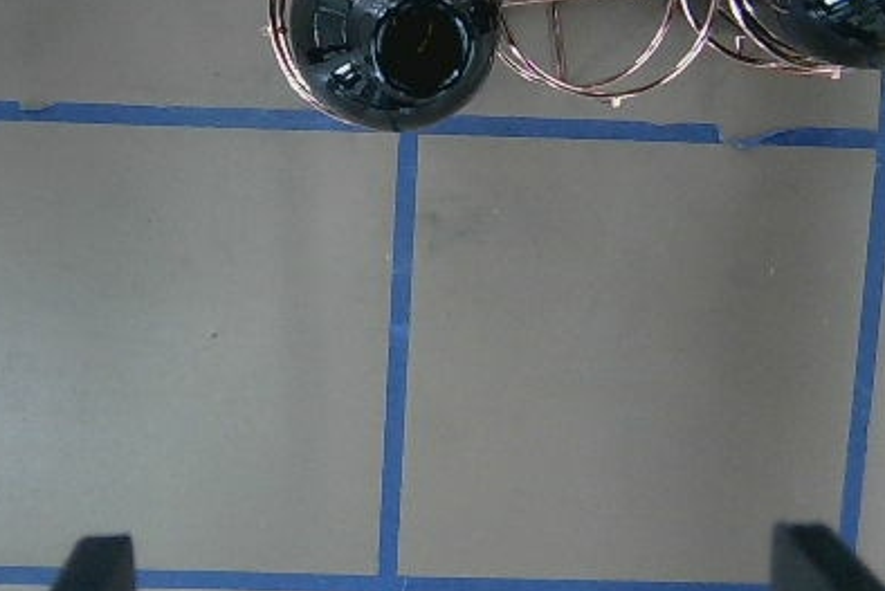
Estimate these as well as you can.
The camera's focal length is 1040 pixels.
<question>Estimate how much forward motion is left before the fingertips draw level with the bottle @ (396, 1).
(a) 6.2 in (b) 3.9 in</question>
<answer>(b) 3.9 in</answer>
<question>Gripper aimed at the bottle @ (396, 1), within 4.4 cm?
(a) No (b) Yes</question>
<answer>(a) No</answer>
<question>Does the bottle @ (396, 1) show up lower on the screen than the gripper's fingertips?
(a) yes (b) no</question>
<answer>(b) no</answer>
